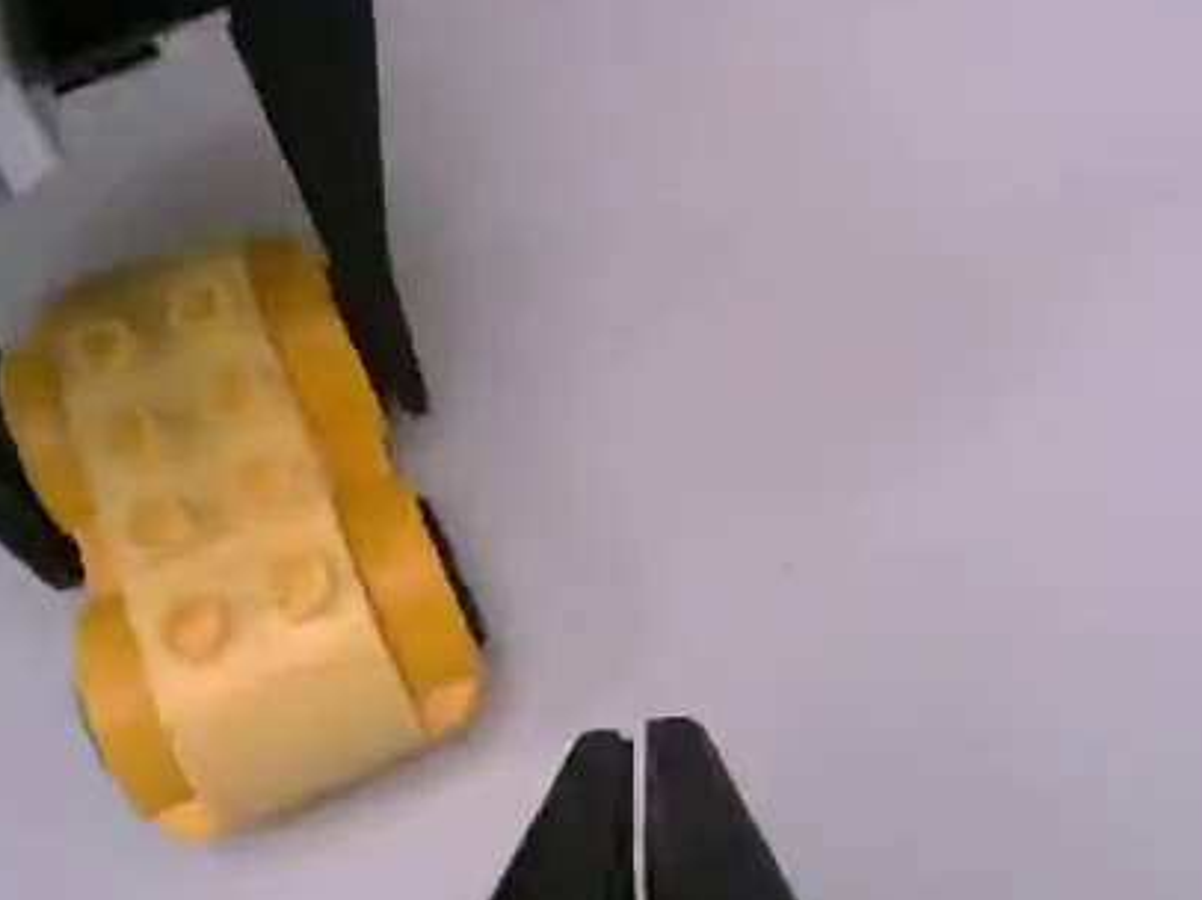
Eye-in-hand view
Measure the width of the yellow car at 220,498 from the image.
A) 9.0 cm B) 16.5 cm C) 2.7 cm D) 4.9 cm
D) 4.9 cm

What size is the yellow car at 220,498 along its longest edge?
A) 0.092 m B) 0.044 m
A) 0.092 m

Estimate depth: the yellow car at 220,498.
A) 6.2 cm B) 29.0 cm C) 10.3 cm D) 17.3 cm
D) 17.3 cm

